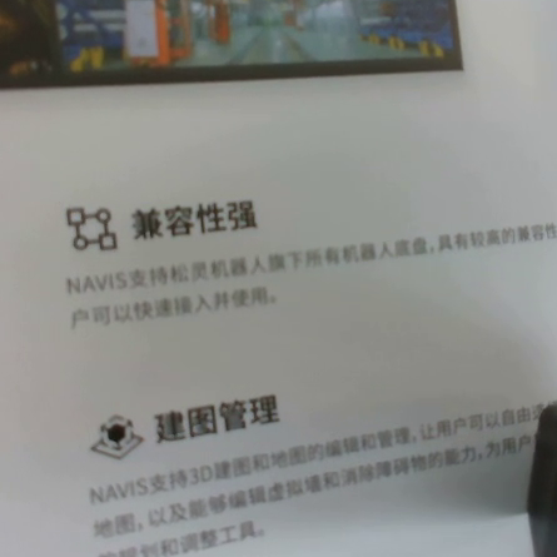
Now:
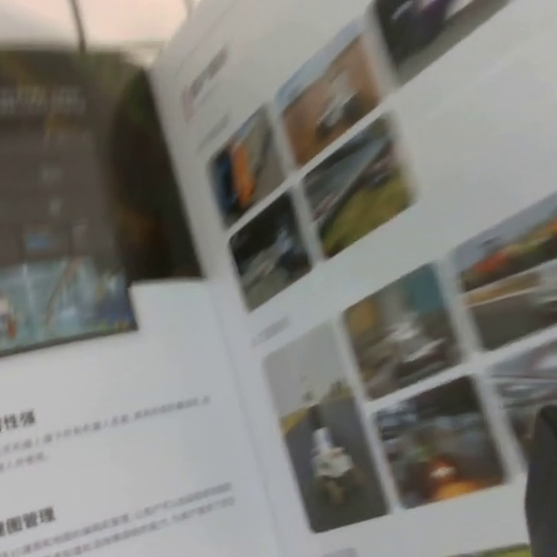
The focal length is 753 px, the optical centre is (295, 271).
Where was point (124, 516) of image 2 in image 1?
[402, 432]
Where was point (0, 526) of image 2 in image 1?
[176, 421]
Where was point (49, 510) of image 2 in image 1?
[269, 401]
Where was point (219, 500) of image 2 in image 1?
out of view
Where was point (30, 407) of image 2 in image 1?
[248, 195]
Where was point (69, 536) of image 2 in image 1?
[301, 455]
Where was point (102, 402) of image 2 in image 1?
[381, 205]
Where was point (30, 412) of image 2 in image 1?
[248, 205]
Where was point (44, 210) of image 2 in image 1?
out of view
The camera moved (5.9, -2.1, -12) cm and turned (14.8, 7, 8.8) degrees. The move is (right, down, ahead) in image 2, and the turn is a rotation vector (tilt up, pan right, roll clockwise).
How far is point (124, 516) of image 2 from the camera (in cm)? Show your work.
Match in image 1: (402, 432)
Lens distortion: small
With the camera's turn undone = (402, 432) rotated by (-14.8, -7, -8.8) degrees = (356, 635)
Disparity in x = 356 - 124 = 232 px
Pixels from centre = 356 - 295 = 61 px
Depth = (focal length × move right - pixels from centre × move ahead) / disparity = (753 × 5.9 - 61 × (-12)) / 232 = (4442.7 - (-732)) / 232 = 5174.7 / 232 = 22.3 cm
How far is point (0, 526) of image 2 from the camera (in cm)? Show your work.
Match in image 1: (176, 421)
Lens distortion: small
With the camera's turn undone = (176, 421) rotated by (-14.8, -7, -8.8) degrees = (107, 673)
Disparity in y = 673 - 526 = 147 px
Pixels from centre = 673 - 271 = 402 px
Depth = (focal length × move down - pixels from centre × move ahead) / disparity = (753 × (-2.1) - 402 × (-12)) / 147 = (-1581.3 - (-4824)) / 147 = 3242.7 / 147 = 22.1 cm
